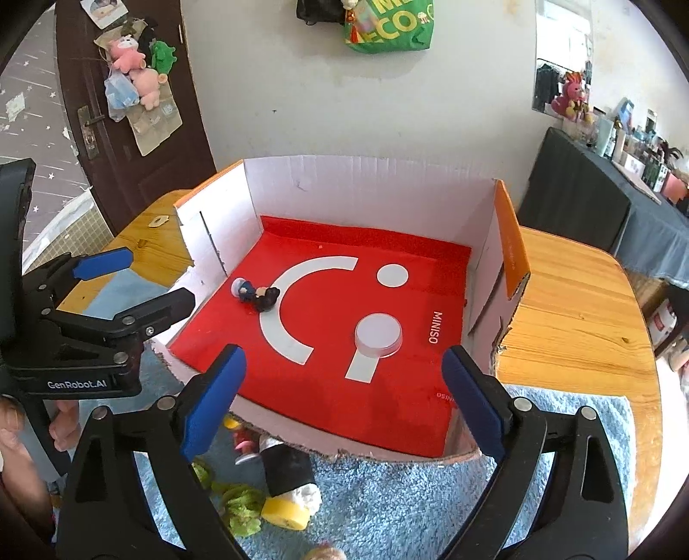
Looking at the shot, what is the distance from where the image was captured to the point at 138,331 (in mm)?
98

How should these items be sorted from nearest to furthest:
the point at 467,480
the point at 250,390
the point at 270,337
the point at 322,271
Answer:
the point at 467,480 → the point at 250,390 → the point at 270,337 → the point at 322,271

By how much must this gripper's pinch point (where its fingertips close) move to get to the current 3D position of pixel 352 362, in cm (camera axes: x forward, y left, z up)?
(7.7, -0.7, -3.4)

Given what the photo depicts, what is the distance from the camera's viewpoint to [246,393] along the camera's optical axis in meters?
0.187

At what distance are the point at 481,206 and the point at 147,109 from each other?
4.698 ft

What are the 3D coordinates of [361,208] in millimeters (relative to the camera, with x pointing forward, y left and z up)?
(275, -21, 70)

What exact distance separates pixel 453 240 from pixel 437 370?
134mm

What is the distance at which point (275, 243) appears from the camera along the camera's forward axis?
12.91 inches

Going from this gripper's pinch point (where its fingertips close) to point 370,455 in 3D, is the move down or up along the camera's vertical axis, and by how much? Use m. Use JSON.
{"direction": "down", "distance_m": 0.056}

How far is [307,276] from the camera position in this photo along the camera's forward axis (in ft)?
0.927

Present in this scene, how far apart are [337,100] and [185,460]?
4.265 ft

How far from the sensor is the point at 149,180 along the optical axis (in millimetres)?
1054

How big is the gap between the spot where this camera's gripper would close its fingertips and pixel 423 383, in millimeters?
93

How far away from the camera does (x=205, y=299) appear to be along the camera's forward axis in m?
0.270

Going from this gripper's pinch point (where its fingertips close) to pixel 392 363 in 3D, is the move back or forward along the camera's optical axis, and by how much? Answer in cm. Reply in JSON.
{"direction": "forward", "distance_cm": 7.1}

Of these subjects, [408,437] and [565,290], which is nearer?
[408,437]

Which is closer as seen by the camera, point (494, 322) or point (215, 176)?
point (494, 322)

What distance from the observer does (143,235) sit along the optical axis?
1.359 feet

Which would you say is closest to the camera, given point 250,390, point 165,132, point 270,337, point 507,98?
point 250,390

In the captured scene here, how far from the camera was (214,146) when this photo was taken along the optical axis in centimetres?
140.1

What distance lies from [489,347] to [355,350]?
108 mm

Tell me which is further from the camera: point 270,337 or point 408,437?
point 270,337

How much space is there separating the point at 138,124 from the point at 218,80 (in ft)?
1.666

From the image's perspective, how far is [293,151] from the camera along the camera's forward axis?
1293 mm

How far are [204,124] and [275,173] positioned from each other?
4.978 feet

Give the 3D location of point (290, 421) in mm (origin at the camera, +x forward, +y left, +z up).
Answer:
(165, 37, -104)

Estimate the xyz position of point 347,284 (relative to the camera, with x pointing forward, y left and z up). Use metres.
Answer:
(0.270, -0.005, -0.010)
